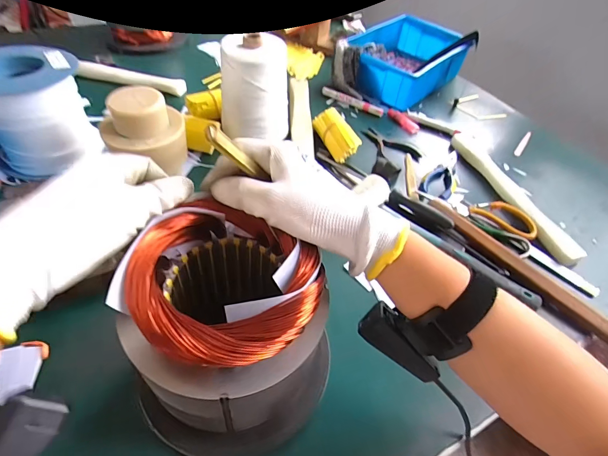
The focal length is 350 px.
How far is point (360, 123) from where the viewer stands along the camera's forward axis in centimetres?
71.7

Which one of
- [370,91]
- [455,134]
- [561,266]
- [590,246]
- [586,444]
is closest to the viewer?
[586,444]

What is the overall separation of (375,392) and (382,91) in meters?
0.621

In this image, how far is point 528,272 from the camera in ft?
1.575

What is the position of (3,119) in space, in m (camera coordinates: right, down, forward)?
(-0.425, -0.153, 0.498)

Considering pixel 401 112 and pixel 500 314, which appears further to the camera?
pixel 401 112

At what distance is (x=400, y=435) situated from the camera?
349 mm

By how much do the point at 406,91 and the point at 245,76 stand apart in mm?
360

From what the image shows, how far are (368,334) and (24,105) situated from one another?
56.0 cm

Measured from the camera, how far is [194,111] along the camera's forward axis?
2.116ft

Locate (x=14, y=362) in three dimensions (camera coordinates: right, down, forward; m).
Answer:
(-0.292, 0.136, 0.356)

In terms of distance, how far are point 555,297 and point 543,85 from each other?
2.593 feet

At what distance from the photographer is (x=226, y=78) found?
0.549 m

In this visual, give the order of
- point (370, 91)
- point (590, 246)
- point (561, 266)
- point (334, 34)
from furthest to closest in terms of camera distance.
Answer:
point (334, 34) > point (370, 91) > point (590, 246) > point (561, 266)

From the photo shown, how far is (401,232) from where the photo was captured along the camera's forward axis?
0.788 ft

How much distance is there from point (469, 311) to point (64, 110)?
0.610 metres

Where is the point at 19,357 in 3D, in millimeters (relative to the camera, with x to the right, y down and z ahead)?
(-289, 132, 359)

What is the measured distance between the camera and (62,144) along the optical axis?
0.552 metres

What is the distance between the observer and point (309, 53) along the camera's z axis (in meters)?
0.899

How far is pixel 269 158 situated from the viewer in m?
0.262

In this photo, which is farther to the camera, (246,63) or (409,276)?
(246,63)

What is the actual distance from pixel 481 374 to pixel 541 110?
1009mm

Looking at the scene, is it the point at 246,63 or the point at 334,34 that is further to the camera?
the point at 334,34
